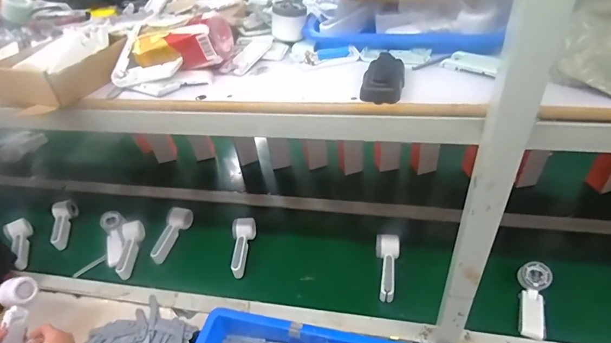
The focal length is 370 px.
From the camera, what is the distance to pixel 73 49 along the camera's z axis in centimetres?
56.8

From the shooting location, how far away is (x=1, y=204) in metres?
1.15

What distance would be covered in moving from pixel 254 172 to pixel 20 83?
2.424 ft

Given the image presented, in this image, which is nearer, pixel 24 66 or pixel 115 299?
pixel 24 66

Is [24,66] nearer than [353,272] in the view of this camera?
Yes

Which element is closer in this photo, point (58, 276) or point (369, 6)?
point (369, 6)

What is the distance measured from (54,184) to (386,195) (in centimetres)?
105.8

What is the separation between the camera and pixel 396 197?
3.815 feet

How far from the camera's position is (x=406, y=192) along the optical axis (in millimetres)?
1152

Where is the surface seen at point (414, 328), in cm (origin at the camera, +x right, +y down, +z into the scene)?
(23.0, 33.2, 79.4)

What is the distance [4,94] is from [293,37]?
0.45m

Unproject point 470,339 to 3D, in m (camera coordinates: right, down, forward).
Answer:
(0.334, 0.339, 0.756)

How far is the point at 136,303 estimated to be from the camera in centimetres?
88.5

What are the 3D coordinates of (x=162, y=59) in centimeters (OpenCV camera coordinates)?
(-21.2, -16.6, 55.5)

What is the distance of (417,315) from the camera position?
0.84 meters

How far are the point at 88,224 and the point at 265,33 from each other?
826mm

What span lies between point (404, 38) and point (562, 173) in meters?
0.75

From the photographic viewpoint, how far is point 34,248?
1.04 meters

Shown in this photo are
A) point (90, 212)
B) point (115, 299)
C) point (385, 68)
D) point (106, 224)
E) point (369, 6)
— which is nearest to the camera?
point (385, 68)

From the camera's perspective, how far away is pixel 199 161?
127.6 cm

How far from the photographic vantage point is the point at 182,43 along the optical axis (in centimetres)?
53.2

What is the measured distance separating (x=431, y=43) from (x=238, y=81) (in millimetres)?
298

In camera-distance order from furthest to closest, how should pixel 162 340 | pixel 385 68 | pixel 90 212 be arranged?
1. pixel 90 212
2. pixel 162 340
3. pixel 385 68
